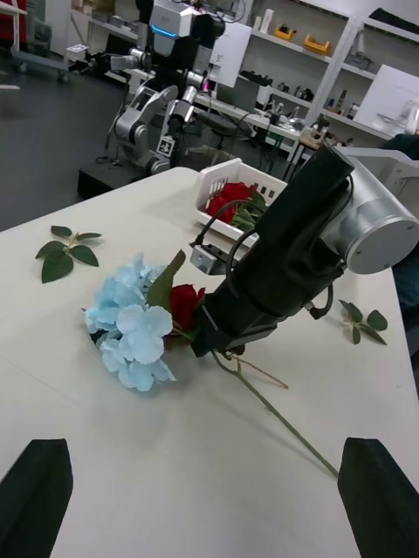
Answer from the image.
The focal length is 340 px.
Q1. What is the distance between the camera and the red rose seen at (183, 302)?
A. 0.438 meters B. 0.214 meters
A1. A

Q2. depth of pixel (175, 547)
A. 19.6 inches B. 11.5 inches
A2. B

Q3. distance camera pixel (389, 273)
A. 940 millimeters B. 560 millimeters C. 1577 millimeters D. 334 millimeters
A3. A

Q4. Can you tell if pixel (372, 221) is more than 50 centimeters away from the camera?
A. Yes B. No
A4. B

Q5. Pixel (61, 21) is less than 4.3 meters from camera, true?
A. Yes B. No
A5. B

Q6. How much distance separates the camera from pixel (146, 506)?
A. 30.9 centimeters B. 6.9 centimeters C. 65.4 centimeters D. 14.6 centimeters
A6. A

